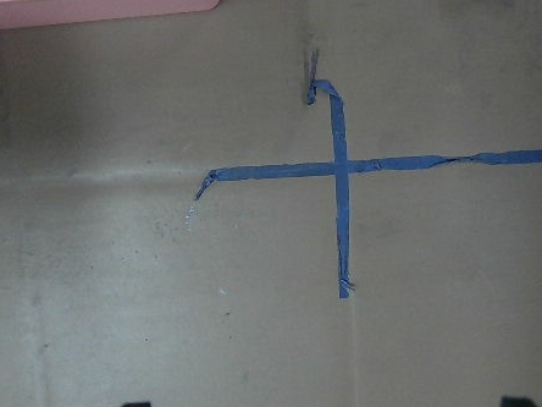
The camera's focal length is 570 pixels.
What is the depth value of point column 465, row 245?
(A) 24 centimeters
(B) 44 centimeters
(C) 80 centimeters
(B) 44 centimeters
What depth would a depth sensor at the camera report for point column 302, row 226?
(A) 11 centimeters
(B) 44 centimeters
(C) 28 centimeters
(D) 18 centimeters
(B) 44 centimeters
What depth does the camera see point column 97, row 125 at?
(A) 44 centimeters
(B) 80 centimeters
(A) 44 centimeters
